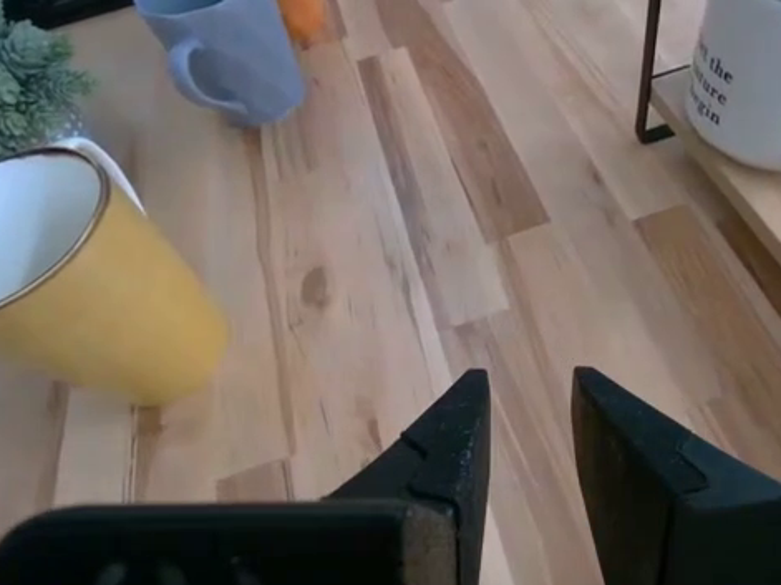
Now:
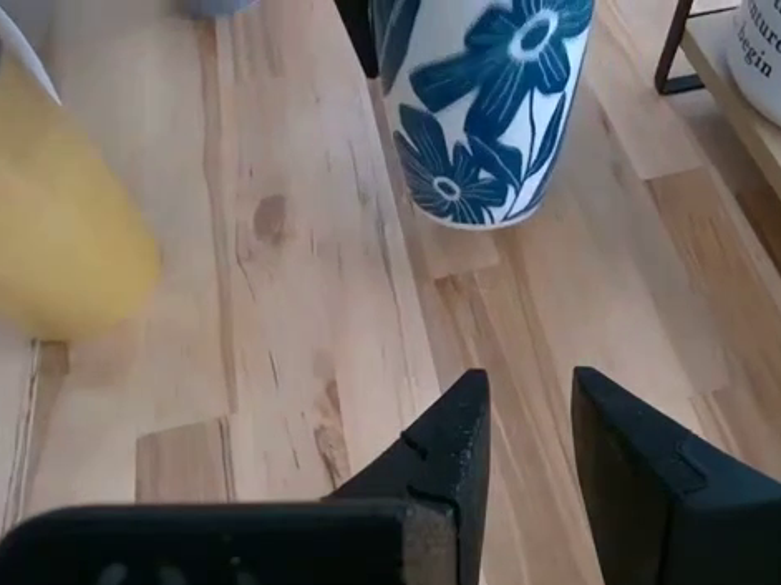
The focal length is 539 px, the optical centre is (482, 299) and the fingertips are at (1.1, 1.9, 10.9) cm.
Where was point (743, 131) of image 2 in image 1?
[711, 171]
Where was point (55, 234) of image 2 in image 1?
[148, 320]
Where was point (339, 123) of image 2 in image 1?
[366, 203]
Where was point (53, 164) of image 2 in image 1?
[147, 268]
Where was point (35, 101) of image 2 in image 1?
[134, 220]
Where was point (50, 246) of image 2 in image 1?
[145, 329]
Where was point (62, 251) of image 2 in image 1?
[154, 332]
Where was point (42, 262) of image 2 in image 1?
[139, 342]
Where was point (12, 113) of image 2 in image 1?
[118, 233]
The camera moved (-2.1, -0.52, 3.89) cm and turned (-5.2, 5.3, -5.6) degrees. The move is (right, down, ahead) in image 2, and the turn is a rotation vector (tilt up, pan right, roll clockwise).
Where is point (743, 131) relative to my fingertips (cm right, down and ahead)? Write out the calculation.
Same point in image 1: (711, 171)
Lens distortion: small
Without the rotation = (711, 171) rotated by (5.2, -5.3, 5.6) degrees = (672, 144)
Parallax in x = 672 - 743 = -71 px
Pixels from centre = 672 - 482 = 190 px
Depth = (focal length × move right - pixels from centre × move ahead) / parallax = (539 × (-2.1) - 190 × 3.89) / (-71) = (-1131.9 - 739.1) / (-71) = -1871 / (-71) = 26.4 cm
Right of the camera ≈ 12.9 cm
Down from the camera ≈ -8.3 cm
Offset = (right, down, depth) - fingertips = (12.9, -8.3, 26.4) - (1.1, 1.9, 10.9) = (11.8, -10.2, 15.5) cm
If I closed now, would that point be between the fingertips? no
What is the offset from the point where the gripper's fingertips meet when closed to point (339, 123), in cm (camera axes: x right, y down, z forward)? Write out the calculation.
Same point in image 1: (366, 203)
Lens distortion: small, but the shift is too small to rely on once the turn is undone
Depth ≈ 31.2 cm
Right of the camera ≈ -8.4 cm
Down from the camera ≈ -10.3 cm
Offset = (right, down, depth) - fingertips = (-8.4, -10.3, 31.2) - (1.1, 1.9, 10.9) = (-9.5, -12.2, 20.3) cm
If I closed now, would that point be between the fingertips? no
